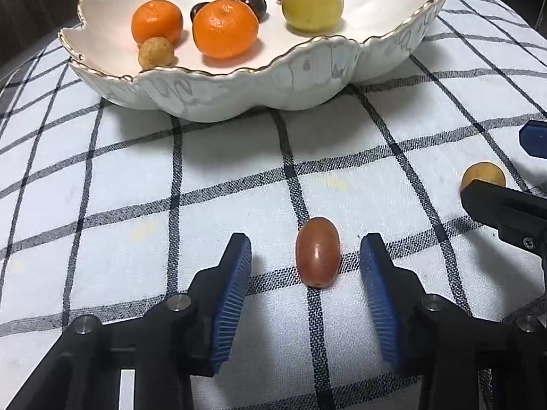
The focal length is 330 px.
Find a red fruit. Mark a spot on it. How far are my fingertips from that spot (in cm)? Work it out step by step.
Where the fingertips would meet: pixel (304, 243), depth ≈ 13.1 cm
Red fruit: pixel (318, 258), depth ≈ 12.2 cm
Forward = object depth - fingertip depth = 12.2 - 13.1 = -0.9 cm
Right of the fingertips ≈ 0.5 cm
Down from the fingertips ≈ 0.4 cm
Total distance = √(forward² + right² + down²) = √((-0.9)² + 0.5² + 0.4²) = 1.1 cm
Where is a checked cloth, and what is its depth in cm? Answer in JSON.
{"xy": [139, 201], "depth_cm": 15.8}
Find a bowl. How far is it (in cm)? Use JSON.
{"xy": [256, 95], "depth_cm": 14.3}
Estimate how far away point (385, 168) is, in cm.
16.6
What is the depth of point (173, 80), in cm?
12.0
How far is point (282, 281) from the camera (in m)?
0.130
